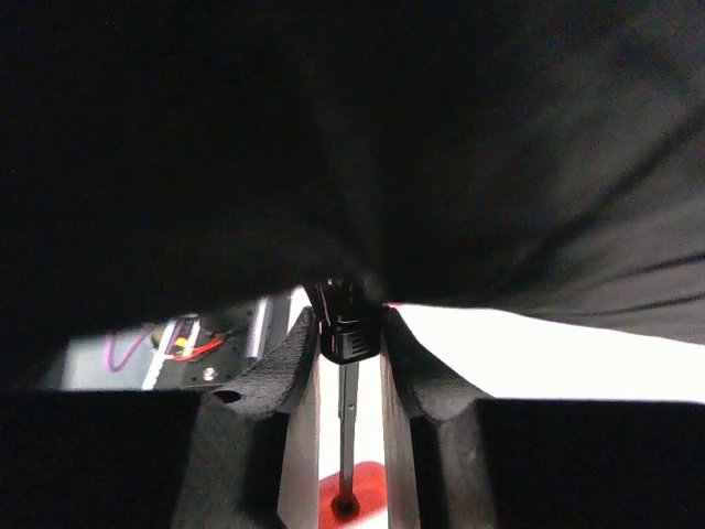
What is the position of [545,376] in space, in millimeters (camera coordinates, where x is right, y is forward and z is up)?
(207, 471, -119)

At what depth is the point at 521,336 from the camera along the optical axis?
1.684ft

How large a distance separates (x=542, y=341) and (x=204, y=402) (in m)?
0.528

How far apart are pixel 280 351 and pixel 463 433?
66mm

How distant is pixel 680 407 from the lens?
34 mm

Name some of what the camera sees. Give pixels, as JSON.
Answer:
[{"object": "thin black shaft", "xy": [348, 419]}]

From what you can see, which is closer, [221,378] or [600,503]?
[600,503]

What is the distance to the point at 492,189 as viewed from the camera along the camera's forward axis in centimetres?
15.9

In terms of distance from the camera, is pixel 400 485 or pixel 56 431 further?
pixel 400 485

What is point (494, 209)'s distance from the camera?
0.535 ft

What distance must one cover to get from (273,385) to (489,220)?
0.113 m

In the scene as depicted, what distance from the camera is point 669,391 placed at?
0.441m

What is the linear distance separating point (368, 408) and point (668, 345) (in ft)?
1.140

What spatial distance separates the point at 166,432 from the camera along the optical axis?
33mm

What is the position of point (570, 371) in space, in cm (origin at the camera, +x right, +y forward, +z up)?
(23.4, 47.1, -11.5)

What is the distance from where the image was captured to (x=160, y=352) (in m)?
0.549

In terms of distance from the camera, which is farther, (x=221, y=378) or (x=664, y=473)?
(x=221, y=378)

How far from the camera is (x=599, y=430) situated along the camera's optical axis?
1.29 inches
